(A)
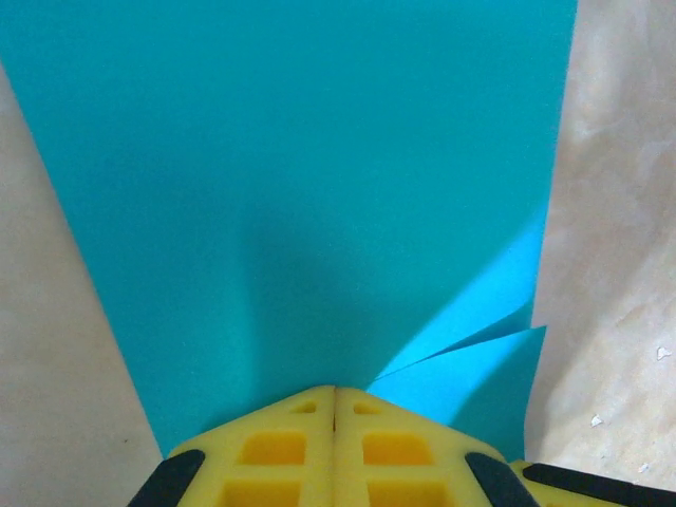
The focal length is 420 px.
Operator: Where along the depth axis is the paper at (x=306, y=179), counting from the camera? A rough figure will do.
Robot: 8 cm, roughly.
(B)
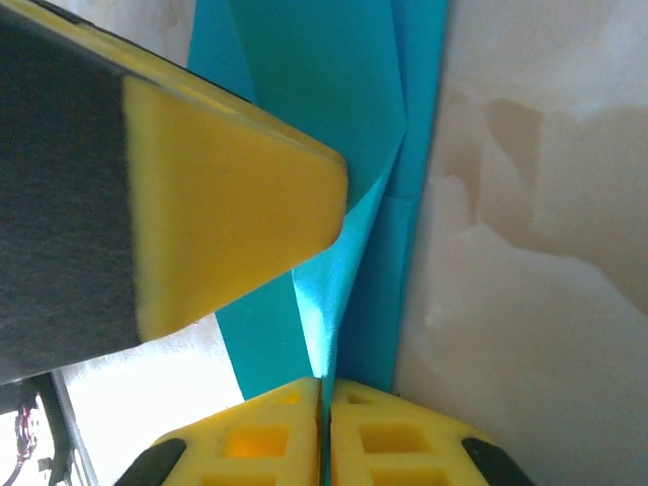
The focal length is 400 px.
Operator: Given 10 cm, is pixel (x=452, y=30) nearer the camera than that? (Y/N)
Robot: Y
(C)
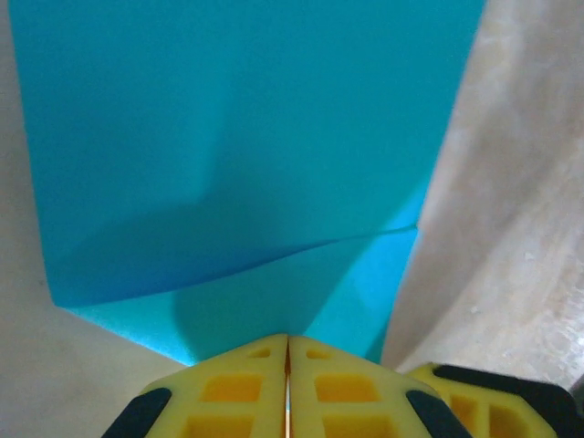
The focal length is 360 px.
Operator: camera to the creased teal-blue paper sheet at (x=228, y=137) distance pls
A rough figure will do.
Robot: 7 cm, roughly.
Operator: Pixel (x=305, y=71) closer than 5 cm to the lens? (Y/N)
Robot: N
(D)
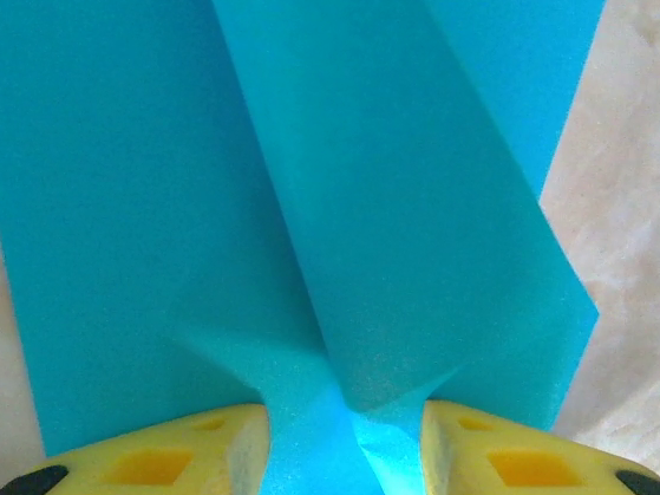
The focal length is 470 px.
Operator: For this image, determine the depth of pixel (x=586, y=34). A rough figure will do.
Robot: The depth is 9 cm.
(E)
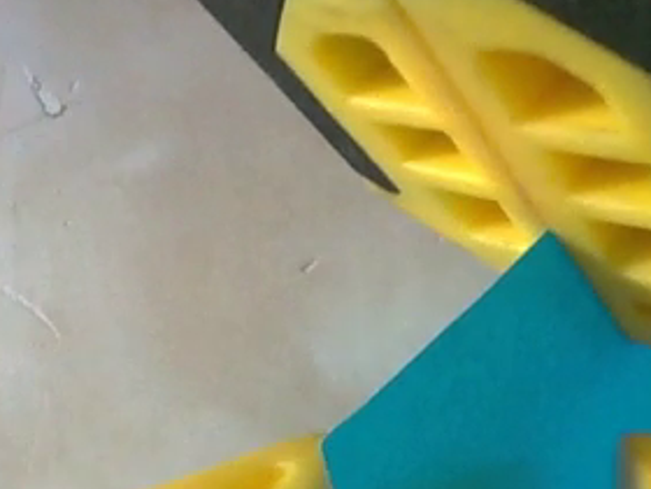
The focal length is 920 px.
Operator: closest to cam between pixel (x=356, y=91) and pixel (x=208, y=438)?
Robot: Pixel (x=356, y=91), by the look of it.
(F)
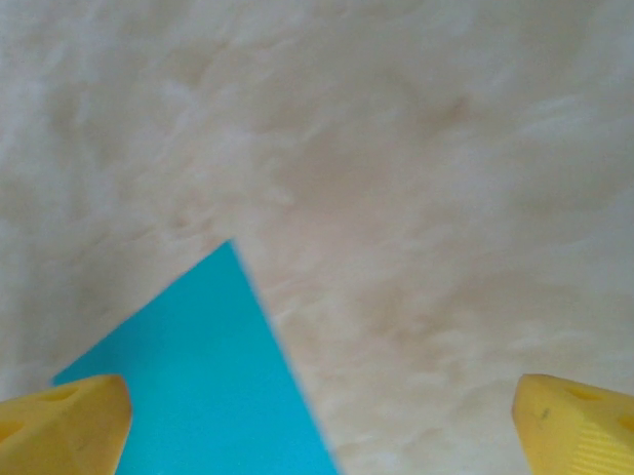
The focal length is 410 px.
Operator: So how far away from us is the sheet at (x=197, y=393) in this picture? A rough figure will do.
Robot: 22 cm or so.
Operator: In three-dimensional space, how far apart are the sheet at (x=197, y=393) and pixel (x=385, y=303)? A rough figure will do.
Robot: About 12 cm apart.
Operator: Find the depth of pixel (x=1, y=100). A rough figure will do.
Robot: 33 cm, roughly.
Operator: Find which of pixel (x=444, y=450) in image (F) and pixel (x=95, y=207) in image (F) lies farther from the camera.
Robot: Pixel (x=95, y=207) in image (F) is more distant.
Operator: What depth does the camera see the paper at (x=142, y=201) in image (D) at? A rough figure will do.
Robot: Roughly 7 cm.
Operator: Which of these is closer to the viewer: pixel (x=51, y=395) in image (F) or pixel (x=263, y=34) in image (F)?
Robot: Pixel (x=51, y=395) in image (F) is nearer the lens.
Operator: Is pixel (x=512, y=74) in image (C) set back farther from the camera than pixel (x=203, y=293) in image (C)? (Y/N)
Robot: Y
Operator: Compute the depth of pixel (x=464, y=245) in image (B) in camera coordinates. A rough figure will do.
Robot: Looks like 7 cm.
